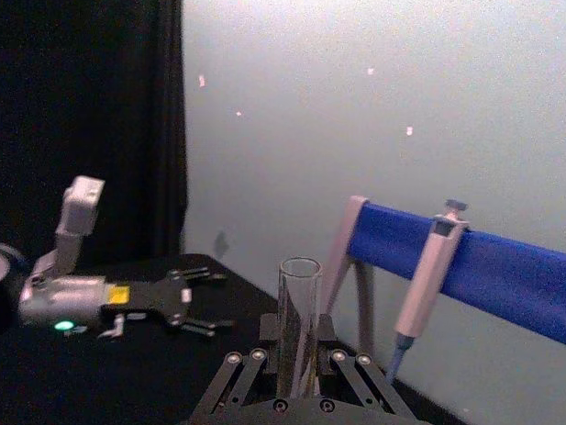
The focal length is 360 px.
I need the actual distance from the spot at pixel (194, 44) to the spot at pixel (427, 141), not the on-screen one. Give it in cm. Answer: 72.8
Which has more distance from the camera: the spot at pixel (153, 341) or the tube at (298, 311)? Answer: spot at pixel (153, 341)
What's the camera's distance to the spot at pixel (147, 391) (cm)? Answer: 46.3
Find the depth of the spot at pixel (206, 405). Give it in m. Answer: 0.113
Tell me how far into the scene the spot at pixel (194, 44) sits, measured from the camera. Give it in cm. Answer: 95.3
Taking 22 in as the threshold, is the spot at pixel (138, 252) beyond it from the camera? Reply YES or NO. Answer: YES.
